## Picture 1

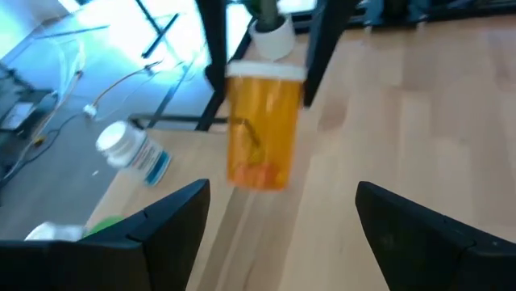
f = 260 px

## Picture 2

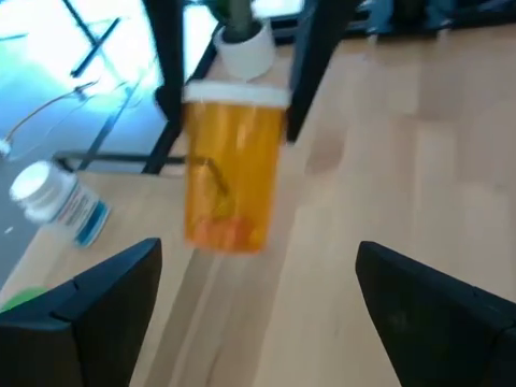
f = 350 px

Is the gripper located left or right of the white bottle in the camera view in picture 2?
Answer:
Right.
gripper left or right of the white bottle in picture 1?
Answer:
Right.
